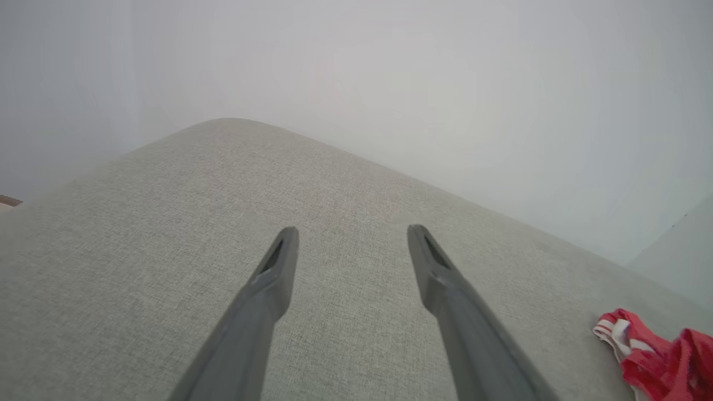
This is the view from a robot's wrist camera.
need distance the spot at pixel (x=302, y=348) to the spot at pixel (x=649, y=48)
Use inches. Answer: 27.4 inches
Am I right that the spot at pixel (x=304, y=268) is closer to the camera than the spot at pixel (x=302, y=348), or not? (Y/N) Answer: N
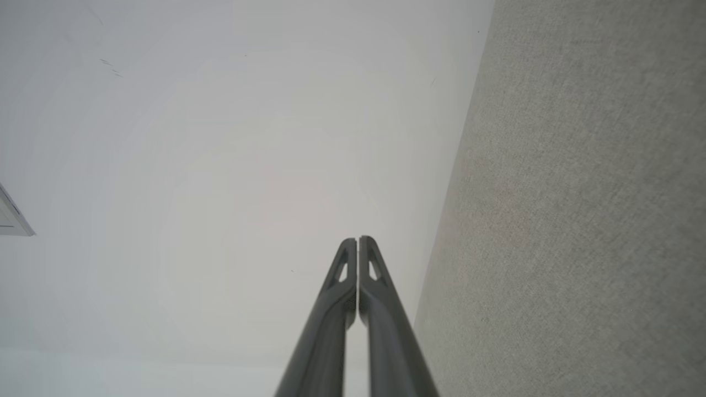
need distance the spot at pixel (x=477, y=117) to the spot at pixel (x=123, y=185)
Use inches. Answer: 24.9 inches
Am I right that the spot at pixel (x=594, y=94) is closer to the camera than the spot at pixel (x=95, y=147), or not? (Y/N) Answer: Y
